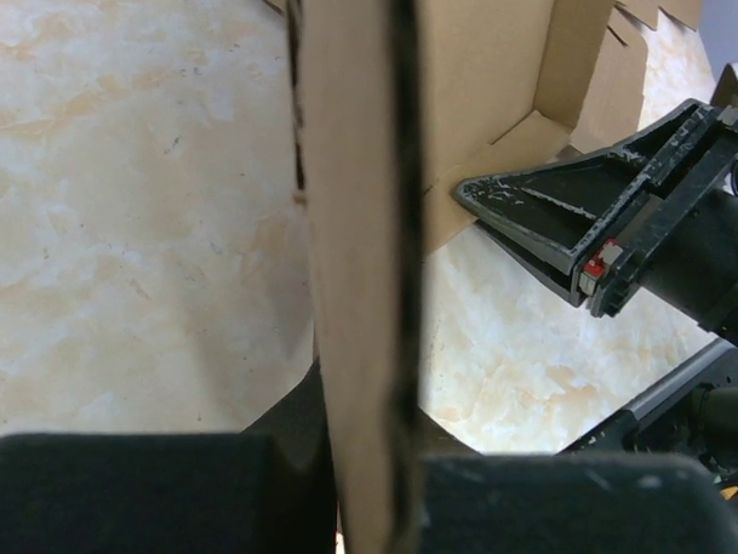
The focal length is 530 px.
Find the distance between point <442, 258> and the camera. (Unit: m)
0.315 m
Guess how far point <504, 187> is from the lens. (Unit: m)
0.284 m
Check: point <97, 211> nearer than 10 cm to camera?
No
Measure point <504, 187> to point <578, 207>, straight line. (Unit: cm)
4.1 cm
